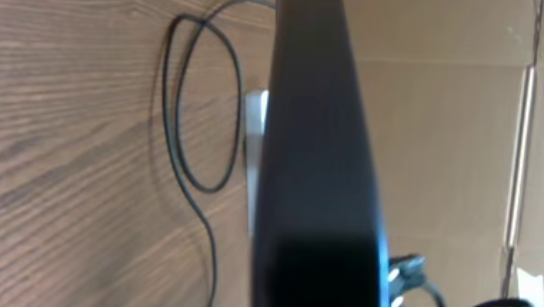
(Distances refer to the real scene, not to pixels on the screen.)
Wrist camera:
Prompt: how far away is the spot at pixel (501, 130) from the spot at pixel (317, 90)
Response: about 37.7 inches

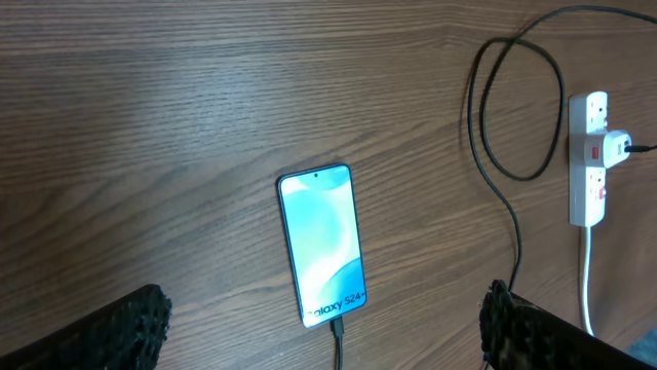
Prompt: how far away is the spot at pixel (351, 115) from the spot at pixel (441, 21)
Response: about 6.2 inches

